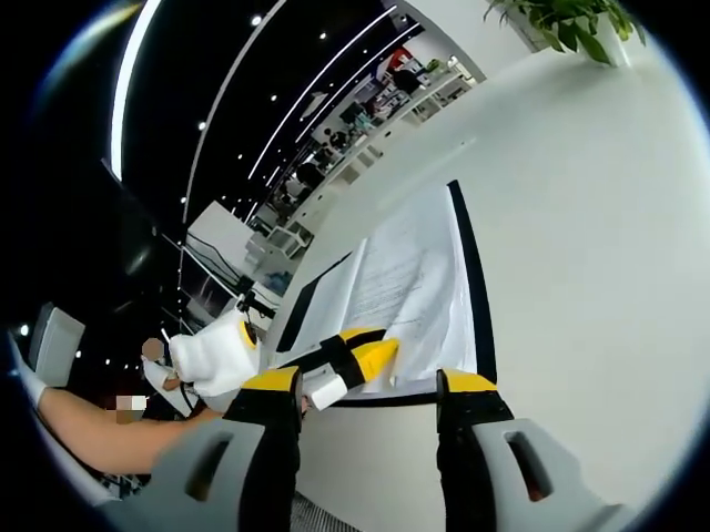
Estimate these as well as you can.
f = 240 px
1. Quick one: depth of pixel (324,403)? Report lengths in millimetres.
around 161 mm
2. Estimate the distance from the camera to pixel (525,150). Report lengths in millimetres.
around 236 mm
3. Work out how far pixel (315,267) is from the camera's viewpoint. Report lengths in millimetres.
around 666 mm
4. Please determine how far apart pixel (534,410) and pixel (525,150) are. Report lengths in millimetres.
around 313 mm
5. Let me know whether pixel (394,323) is farther from the camera than 580 mm.
no
6. Report the point-to-point distance between pixel (324,403) and pixel (383,469). Report lengths in millimetres.
around 77 mm
